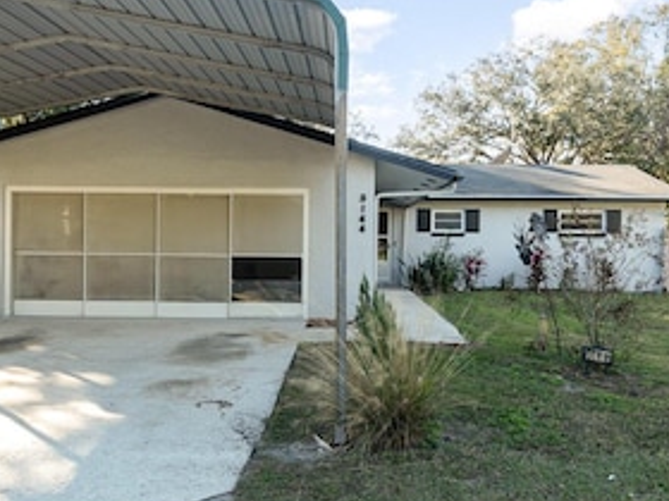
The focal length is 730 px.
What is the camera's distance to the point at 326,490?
13.6ft

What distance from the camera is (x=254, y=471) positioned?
14.7ft

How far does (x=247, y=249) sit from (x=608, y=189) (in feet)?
37.2

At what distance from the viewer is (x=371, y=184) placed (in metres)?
12.0

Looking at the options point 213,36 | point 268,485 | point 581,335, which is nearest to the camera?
point 268,485

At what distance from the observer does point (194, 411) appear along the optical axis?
5.96m

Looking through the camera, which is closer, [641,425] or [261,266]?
[641,425]

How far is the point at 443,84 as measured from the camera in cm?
3177

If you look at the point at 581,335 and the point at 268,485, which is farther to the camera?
the point at 581,335

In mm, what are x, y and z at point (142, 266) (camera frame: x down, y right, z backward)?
(284, -3108, -11920)

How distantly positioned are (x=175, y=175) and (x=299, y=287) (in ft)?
8.66

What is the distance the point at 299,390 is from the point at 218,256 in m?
5.40

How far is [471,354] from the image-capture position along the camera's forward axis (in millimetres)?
8398

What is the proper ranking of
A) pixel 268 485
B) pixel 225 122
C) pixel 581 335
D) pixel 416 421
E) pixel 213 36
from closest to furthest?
pixel 268 485 → pixel 416 421 → pixel 213 36 → pixel 581 335 → pixel 225 122

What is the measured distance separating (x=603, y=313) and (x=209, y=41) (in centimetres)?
498

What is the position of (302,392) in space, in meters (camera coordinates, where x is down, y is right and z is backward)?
(1.33, -0.30, -6.69)

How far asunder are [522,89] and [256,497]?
93.4 feet

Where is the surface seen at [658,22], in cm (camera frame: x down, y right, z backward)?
(-903, 1299, -3034)

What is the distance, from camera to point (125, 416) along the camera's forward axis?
19.1 feet

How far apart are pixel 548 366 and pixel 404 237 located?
11601 mm

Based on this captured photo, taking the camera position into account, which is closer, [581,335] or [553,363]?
[553,363]

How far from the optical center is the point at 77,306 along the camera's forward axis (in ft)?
39.2

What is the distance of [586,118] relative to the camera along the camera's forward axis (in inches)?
1129
